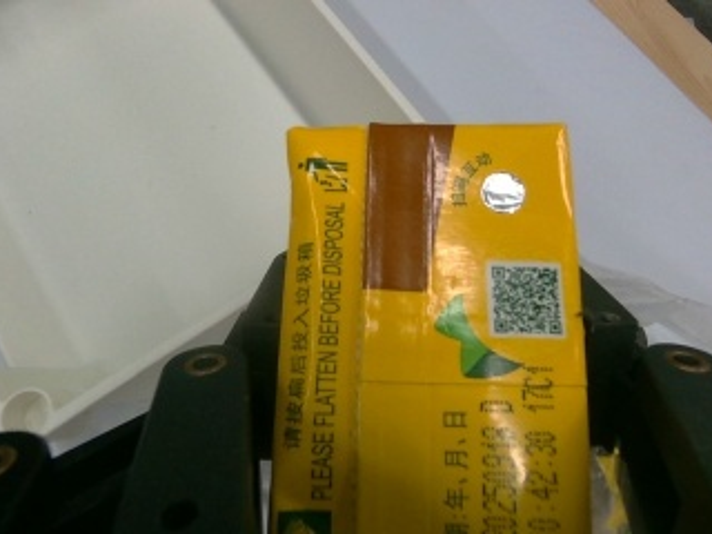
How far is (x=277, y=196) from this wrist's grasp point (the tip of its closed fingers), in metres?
0.186

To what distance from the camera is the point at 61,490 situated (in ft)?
0.211

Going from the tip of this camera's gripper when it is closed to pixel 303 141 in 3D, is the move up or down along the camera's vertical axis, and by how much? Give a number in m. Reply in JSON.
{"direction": "up", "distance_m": 0.028}

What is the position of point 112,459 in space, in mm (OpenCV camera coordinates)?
(-33, 27, 69)

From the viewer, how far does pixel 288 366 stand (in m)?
0.076

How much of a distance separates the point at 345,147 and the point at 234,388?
4.2 centimetres

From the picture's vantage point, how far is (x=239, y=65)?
311 millimetres

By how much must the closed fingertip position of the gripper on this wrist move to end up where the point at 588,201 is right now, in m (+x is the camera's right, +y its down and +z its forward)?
(0.121, -0.045, 0.165)

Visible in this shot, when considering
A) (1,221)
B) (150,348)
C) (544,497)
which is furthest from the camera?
(1,221)

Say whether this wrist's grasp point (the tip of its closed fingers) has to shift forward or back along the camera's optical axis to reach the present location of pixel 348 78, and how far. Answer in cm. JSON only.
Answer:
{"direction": "forward", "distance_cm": 12.3}

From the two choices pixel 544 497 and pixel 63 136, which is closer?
pixel 544 497

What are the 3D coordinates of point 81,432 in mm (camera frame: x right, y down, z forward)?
(-101, 61, 185)

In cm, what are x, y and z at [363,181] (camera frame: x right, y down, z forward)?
(0.1, -1.4, 8.0)

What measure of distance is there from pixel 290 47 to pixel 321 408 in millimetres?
252

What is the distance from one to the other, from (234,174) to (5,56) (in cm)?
17.0

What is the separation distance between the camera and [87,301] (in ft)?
0.866

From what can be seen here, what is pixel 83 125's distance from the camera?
0.299m

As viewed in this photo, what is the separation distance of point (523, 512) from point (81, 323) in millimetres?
256

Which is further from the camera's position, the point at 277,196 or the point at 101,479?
the point at 277,196

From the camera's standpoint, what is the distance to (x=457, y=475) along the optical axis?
0.067 m

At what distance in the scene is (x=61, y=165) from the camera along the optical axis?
29.0 centimetres

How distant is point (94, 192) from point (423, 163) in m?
0.261

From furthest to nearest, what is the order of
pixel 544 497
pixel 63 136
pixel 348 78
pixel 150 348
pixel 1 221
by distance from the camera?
pixel 63 136 > pixel 1 221 > pixel 150 348 > pixel 348 78 > pixel 544 497

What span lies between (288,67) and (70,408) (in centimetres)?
21.5

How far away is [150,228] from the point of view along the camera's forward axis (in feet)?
0.906

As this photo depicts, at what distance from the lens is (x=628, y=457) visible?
0.071 m

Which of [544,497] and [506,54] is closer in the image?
[544,497]
